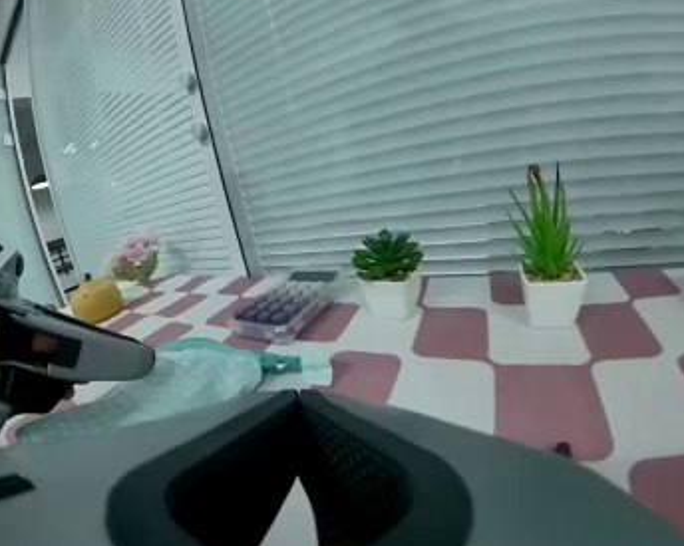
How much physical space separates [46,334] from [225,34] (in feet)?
1.697

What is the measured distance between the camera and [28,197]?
129.6cm

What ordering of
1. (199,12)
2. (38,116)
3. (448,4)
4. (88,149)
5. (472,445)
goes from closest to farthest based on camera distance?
1. (472,445)
2. (448,4)
3. (199,12)
4. (88,149)
5. (38,116)

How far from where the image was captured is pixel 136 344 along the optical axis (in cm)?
17.7

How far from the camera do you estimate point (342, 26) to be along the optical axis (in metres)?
0.330

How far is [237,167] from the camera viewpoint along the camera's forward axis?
492 mm

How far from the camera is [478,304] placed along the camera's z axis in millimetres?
302

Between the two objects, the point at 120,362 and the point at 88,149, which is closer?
the point at 120,362

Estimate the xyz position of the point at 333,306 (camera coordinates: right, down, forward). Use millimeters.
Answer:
(-10, 41, 359)

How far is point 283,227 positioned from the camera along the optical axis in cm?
50.4

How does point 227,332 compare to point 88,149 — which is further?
point 88,149

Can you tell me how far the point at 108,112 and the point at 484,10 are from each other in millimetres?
859

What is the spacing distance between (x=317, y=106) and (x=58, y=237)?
7.325ft

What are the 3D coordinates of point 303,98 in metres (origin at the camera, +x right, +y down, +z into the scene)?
(-0.053, -0.257, 0.395)

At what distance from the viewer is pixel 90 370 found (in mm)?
147

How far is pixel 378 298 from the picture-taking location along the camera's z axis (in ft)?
0.995

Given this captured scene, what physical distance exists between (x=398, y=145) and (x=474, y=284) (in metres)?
0.199
